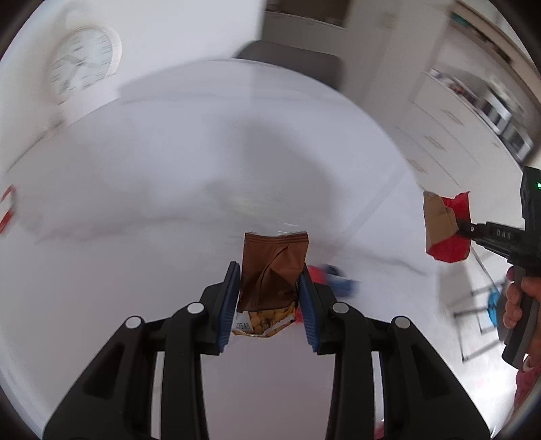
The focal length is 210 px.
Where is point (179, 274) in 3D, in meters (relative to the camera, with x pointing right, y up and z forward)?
(-0.104, -0.062, 0.226)

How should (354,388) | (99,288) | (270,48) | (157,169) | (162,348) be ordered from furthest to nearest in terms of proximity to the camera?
1. (270,48)
2. (157,169)
3. (99,288)
4. (162,348)
5. (354,388)

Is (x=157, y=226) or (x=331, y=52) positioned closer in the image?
(x=157, y=226)

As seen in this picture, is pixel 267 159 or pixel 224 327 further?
pixel 267 159

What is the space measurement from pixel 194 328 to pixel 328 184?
12.34 inches

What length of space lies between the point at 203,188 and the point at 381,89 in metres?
1.876

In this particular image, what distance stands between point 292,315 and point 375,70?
2.009m

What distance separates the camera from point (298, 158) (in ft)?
1.173

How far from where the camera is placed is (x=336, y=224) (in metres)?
0.294

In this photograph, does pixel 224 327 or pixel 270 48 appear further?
pixel 270 48

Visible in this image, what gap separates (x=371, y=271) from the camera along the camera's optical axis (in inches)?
10.26

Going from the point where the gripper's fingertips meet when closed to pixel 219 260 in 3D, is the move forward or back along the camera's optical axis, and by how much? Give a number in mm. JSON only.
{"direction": "forward", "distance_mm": 113}

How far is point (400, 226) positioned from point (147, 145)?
489mm

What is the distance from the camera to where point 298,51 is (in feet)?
2.201

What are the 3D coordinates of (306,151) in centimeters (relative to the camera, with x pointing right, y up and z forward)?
(7.3, 13.1, 37.2)

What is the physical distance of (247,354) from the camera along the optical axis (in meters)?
0.191

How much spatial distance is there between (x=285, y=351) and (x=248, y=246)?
0.159 m

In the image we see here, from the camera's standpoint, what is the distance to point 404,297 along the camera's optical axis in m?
0.245

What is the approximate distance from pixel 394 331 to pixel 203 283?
20.7 centimetres

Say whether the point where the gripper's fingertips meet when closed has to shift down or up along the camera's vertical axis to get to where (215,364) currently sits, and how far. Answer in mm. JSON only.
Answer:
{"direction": "down", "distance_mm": 117}

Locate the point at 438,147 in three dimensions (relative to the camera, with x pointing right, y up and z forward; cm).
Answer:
(144.6, 62.2, 123.4)

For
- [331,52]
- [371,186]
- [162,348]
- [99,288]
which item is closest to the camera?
[162,348]

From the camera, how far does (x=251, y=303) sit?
11.3 cm

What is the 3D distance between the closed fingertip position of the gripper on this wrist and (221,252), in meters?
0.131

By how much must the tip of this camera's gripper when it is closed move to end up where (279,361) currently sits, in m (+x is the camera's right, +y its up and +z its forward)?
(0.013, -0.118, 0.060)

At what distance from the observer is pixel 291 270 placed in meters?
0.111

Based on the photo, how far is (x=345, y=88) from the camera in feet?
5.290
